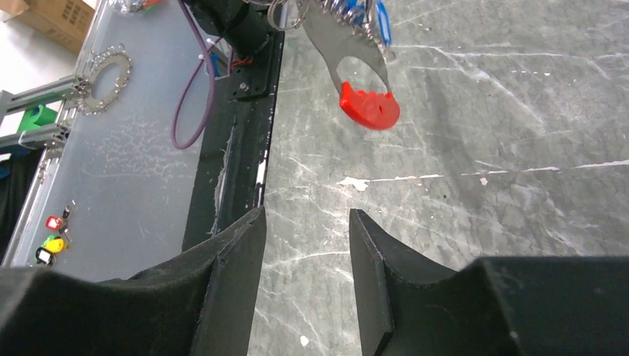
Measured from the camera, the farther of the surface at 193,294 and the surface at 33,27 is the surface at 33,27.
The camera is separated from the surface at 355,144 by 386 millimetres.
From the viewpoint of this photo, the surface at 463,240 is 305 millimetres away.
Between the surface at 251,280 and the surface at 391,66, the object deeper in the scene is the surface at 391,66.
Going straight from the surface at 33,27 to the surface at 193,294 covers 2978 millimetres.
